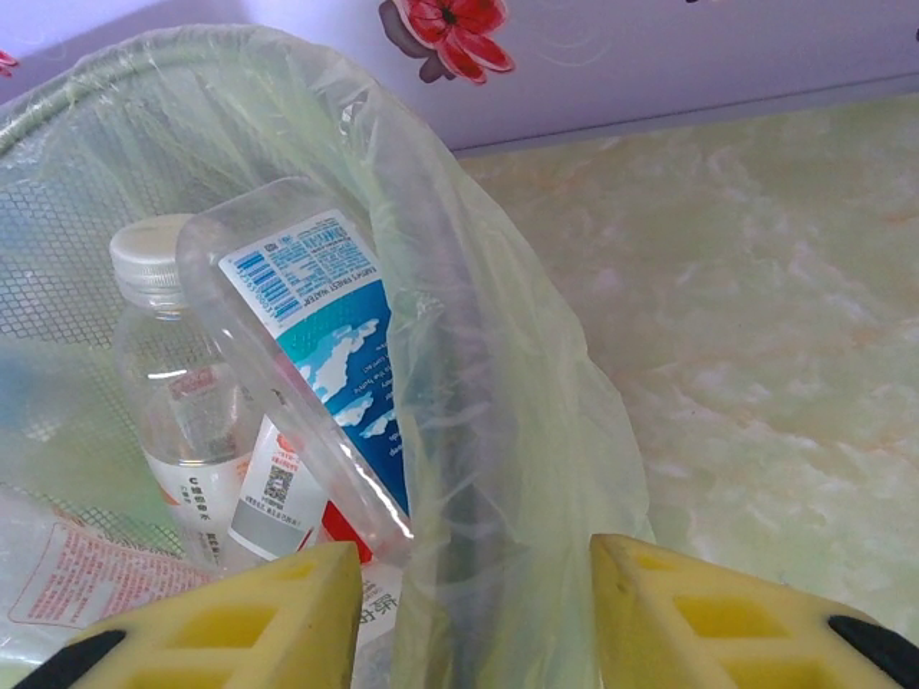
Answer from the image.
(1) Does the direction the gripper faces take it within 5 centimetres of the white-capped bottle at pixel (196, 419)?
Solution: no
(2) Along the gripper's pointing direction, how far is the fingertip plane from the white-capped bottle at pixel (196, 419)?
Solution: ~12.2 centimetres
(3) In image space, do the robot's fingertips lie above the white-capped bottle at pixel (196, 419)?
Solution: no
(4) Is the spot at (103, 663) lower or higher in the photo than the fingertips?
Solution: lower
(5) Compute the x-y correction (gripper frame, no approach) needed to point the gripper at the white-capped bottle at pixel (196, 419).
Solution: left: 11.0 centimetres, down: 4.9 centimetres
